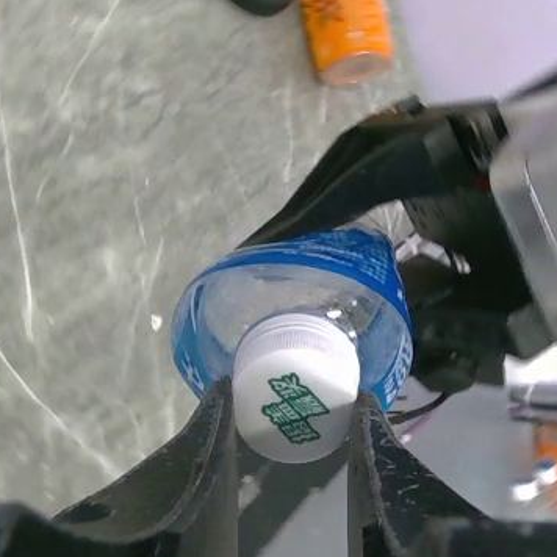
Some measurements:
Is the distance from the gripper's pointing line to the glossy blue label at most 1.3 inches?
Yes.
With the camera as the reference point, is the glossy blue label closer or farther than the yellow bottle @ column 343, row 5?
closer
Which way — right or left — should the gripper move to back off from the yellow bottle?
left
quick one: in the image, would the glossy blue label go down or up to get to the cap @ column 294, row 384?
down
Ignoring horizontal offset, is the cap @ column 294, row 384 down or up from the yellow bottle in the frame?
down
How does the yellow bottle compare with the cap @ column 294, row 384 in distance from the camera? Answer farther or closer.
farther
